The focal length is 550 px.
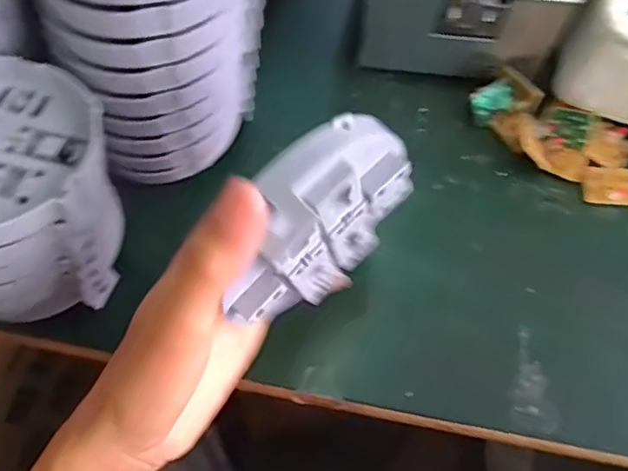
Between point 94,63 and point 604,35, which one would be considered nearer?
point 94,63

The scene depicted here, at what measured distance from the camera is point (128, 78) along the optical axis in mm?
266

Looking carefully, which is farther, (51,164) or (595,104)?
(595,104)

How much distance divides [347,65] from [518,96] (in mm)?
116

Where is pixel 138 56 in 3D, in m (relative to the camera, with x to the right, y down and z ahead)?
(-0.082, -0.084, 0.255)

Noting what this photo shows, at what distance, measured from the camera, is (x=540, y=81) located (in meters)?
0.373

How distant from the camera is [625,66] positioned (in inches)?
12.69

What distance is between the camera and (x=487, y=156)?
374 mm

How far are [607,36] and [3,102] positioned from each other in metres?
0.319

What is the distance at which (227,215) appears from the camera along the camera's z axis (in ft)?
0.602

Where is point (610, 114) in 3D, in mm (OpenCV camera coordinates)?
(187, -77, 360)

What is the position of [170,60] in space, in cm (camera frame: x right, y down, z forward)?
(-6.9, -8.4, 26.1)

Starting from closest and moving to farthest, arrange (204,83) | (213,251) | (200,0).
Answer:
1. (213,251)
2. (200,0)
3. (204,83)

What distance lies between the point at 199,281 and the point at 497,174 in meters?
0.244

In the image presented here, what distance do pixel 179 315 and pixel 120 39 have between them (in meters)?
0.135

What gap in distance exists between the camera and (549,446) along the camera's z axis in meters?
0.301

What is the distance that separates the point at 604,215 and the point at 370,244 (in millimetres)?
176

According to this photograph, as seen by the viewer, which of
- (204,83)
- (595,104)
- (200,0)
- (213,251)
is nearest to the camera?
(213,251)

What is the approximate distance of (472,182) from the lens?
0.371 metres

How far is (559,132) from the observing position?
1.179ft

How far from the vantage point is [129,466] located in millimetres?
227

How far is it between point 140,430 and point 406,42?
0.293 meters
